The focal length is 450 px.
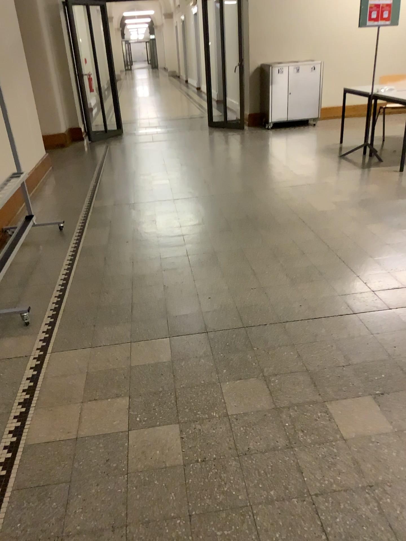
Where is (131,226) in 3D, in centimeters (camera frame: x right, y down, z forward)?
(-61, -33, 384)

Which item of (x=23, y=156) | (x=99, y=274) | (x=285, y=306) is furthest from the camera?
(x=23, y=156)

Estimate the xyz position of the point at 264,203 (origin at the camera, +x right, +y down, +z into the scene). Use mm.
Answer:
(574, -569, 4152)

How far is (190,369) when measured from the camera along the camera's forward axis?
210 cm

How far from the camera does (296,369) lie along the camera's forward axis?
80.0 inches

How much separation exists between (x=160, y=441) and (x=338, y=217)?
2.59 m

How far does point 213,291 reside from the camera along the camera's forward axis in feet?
9.00

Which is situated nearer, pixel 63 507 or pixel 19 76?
pixel 63 507

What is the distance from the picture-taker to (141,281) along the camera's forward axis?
2.93 m

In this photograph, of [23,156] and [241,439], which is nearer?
[241,439]

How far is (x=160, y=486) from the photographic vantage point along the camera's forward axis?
5.05ft

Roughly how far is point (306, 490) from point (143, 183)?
393 centimetres

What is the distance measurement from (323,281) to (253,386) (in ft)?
3.41

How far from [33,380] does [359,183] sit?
11.9 feet

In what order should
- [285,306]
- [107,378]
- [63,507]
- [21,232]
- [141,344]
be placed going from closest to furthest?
[63,507] → [107,378] → [141,344] → [285,306] → [21,232]

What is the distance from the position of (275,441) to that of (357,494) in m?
0.33

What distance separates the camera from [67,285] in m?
2.94

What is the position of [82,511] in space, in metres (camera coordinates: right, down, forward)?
(-0.39, 0.81, 1.47)

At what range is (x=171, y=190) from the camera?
4.66 meters

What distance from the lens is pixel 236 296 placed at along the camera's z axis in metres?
2.67

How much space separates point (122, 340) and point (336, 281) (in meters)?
1.33

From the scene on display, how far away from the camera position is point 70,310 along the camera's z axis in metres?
2.64

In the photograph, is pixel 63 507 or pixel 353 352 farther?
pixel 353 352
